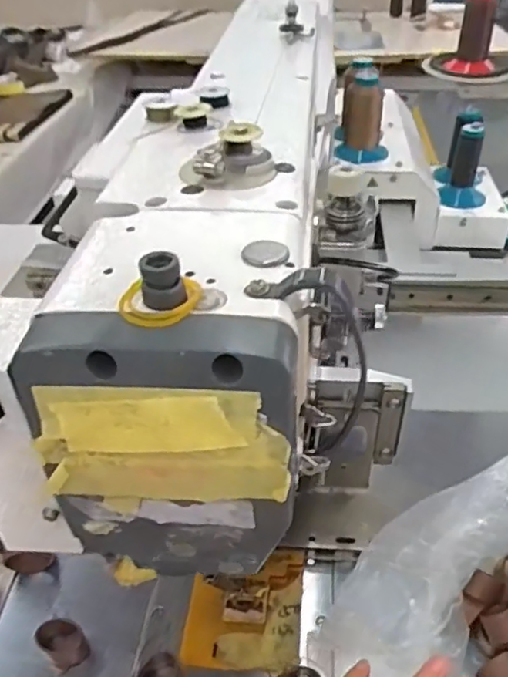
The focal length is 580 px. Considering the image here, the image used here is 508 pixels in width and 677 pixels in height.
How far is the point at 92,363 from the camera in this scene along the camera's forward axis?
222 millimetres

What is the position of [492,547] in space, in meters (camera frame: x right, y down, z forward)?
(0.145, 0.128, 0.332)

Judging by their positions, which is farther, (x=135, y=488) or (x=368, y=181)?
(x=368, y=181)

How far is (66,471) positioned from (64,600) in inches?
8.33

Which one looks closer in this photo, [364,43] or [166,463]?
[166,463]

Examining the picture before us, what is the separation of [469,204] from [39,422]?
73.6cm

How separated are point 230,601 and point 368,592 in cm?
9.6

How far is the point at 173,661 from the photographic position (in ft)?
1.15

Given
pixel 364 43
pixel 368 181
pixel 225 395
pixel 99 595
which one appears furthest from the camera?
pixel 364 43

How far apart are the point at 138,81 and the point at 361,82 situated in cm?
137.6

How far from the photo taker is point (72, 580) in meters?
0.42

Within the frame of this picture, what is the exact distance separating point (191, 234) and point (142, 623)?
27.5 cm

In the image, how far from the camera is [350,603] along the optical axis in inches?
14.51

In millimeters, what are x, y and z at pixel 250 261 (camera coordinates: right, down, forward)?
(-1, -33, 263)

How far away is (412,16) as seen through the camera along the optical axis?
2.07 metres

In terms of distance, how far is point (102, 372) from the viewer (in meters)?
0.22

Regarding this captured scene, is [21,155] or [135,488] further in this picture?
[21,155]

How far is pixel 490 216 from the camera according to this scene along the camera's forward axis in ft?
2.51

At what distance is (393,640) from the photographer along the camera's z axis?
35.6cm

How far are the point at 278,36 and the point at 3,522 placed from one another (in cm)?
51.9

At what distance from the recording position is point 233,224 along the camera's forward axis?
30.0 cm

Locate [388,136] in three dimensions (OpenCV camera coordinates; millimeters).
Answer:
(188, -278, 832)

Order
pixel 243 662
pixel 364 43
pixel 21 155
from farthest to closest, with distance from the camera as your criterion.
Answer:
pixel 364 43, pixel 21 155, pixel 243 662
